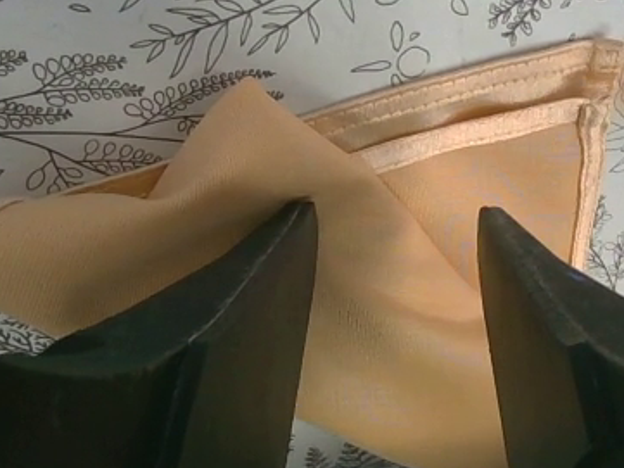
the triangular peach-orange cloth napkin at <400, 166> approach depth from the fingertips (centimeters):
1.8
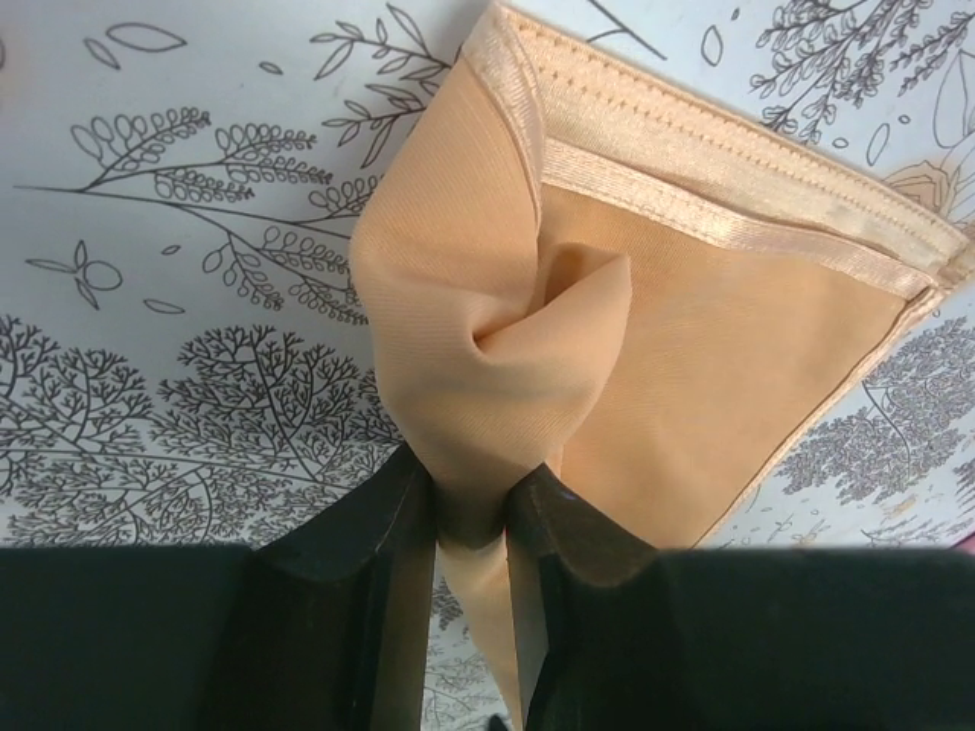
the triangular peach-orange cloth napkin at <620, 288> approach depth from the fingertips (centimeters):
1.6
